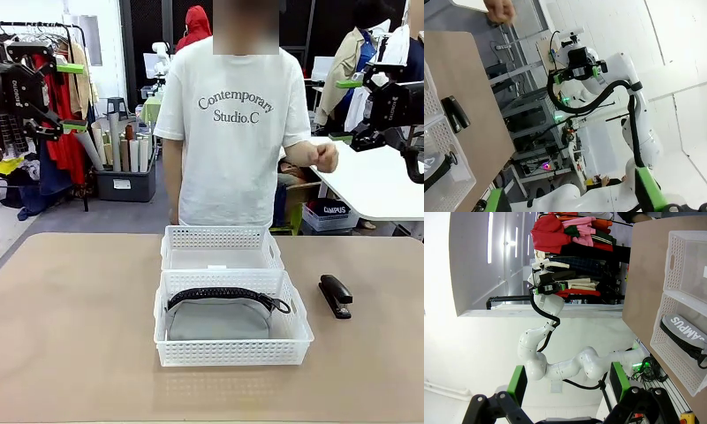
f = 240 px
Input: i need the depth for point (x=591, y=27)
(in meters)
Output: 3.84 m
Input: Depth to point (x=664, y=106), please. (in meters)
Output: 4.04 m
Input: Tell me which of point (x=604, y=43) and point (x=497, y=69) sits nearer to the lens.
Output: point (x=497, y=69)
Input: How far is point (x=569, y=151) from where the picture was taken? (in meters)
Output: 2.61 m
